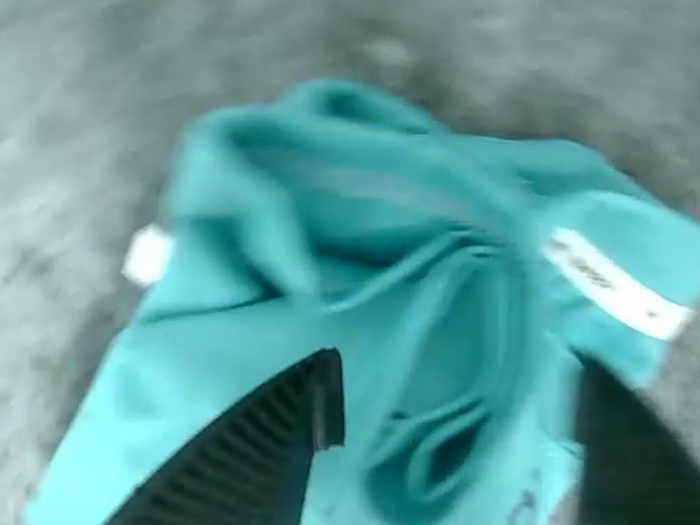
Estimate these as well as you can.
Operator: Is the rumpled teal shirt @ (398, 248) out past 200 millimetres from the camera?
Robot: No
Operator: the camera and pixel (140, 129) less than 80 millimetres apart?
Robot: No
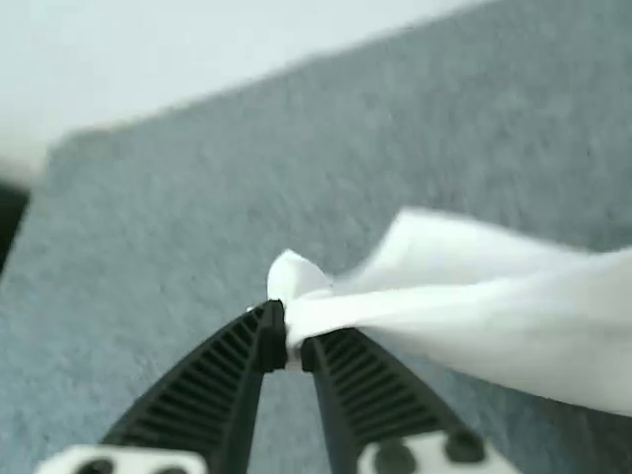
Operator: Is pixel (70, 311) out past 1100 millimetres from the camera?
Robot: No
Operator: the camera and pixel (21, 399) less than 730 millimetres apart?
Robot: Yes
